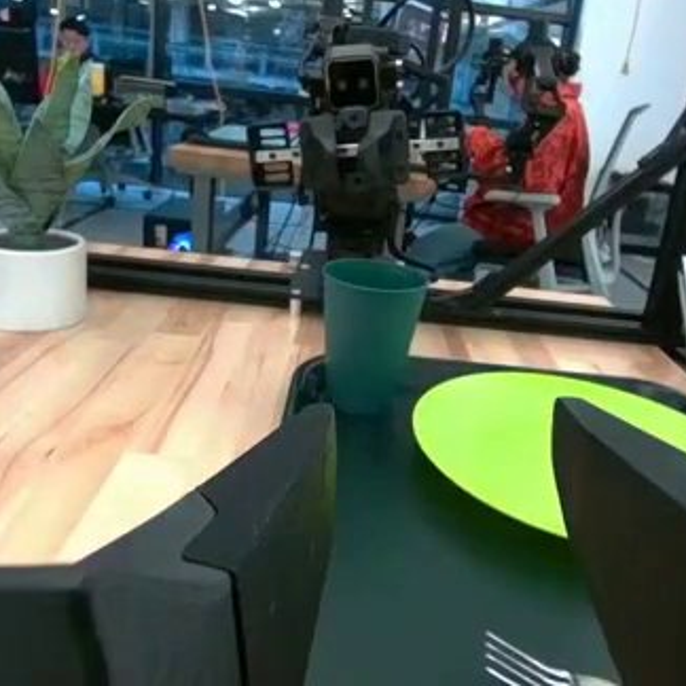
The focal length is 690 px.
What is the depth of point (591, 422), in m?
0.095
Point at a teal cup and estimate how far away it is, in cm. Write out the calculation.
Position in the image: (354, 308)
Opposite edges: (327, 336), (411, 336)
Span in the image = 411 - 327 = 84 px
Physical span ~ 6.5 cm
Depth = focal length * physical span / span in the image = 690 * 6.5 / 84 = 53.4 cm
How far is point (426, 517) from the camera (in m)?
0.417
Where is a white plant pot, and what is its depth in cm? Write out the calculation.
Position in the image: (28, 280)
Opposite edges: (29, 250), (29, 331)
Span in the image = 331 - 250 = 81 px
Physical span ~ 7.4 cm
Depth = focal length * physical span / span in the image = 690 * 7.4 / 81 = 63.0 cm
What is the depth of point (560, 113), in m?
2.224
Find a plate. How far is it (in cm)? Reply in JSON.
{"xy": [485, 411], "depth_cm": 54.3}
